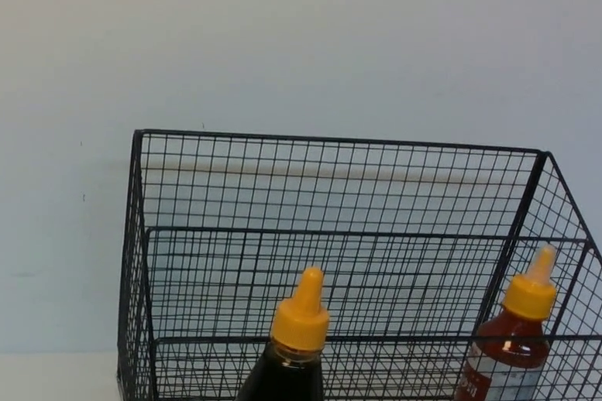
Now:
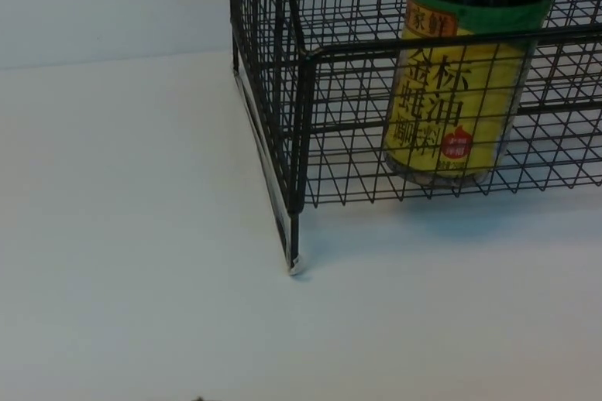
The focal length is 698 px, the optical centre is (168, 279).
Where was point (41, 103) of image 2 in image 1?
out of view
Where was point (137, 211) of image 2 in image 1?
out of view
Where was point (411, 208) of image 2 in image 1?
out of view
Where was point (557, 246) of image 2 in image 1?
out of view
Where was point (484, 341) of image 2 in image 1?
out of view
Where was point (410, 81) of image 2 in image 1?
out of view
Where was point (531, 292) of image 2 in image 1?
out of view
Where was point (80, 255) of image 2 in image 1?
out of view
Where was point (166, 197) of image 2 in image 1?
out of view
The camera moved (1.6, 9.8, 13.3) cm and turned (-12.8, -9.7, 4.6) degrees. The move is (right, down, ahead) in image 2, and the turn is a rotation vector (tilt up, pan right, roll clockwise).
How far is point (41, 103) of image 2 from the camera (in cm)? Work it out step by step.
Match in image 1: out of view, so can't triangulate
Estimated depth: about 51.5 cm
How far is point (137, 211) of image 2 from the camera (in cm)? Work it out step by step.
Match in image 1: out of view, so can't triangulate
Estimated depth: about 40.7 cm
